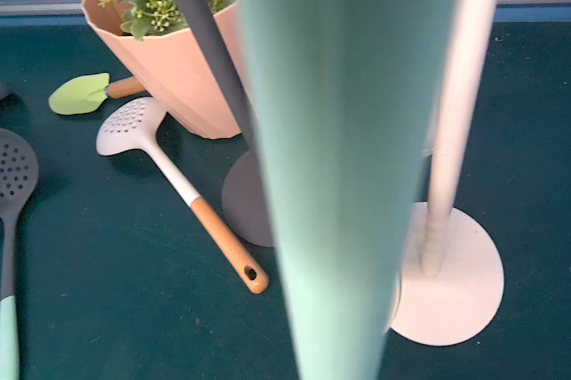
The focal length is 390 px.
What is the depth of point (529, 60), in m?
0.524
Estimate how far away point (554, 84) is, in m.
0.501
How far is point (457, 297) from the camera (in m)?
0.386
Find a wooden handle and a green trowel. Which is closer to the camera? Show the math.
Wooden handle: at (249, 269), depth ≈ 41.9 cm
Green trowel: at (77, 98), depth ≈ 59.6 cm
Compare the depths: 41.9 < 59.6
Closer: wooden handle
